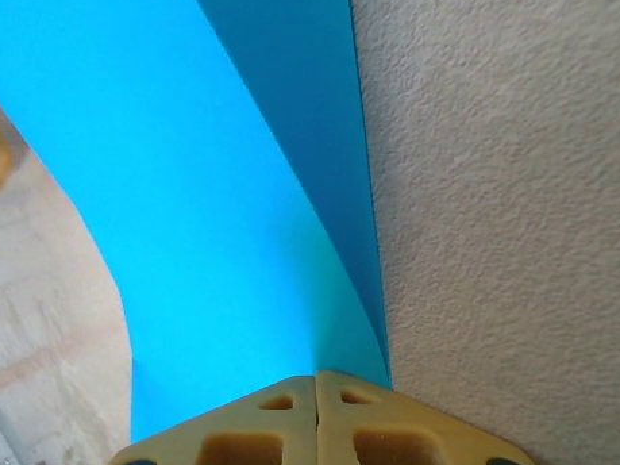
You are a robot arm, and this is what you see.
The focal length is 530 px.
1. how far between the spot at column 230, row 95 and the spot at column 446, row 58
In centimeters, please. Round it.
I get 3 centimeters.
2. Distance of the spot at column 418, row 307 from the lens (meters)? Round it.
Its depth is about 0.06 meters.
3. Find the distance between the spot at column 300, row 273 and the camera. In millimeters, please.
77 millimeters from the camera.
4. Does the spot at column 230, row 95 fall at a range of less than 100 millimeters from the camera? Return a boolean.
true
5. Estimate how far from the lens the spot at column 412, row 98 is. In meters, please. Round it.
It's roughly 0.05 meters from the lens.
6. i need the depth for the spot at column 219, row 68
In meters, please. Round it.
0.07 meters, roughly.
